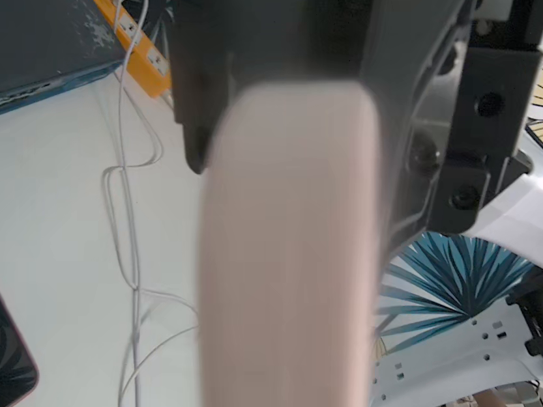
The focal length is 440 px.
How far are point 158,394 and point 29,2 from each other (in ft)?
1.224

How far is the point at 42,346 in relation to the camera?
347 mm

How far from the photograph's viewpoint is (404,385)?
427 millimetres

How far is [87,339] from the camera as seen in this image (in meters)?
0.385

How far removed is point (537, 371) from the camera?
367 mm

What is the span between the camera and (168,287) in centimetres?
50.4

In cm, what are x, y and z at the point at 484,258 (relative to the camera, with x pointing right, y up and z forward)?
(35.8, -8.8, 72.0)

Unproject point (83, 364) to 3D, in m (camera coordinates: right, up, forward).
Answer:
(-0.159, -0.130, 0.371)

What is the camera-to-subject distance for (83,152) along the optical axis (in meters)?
0.477

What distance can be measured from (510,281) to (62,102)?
71.1cm

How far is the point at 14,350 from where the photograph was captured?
31.9 cm

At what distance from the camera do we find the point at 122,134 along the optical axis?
0.546 meters

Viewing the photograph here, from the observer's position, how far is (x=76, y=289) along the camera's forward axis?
39.8 centimetres

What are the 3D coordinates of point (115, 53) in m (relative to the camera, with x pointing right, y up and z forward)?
(-0.179, 0.160, 0.523)
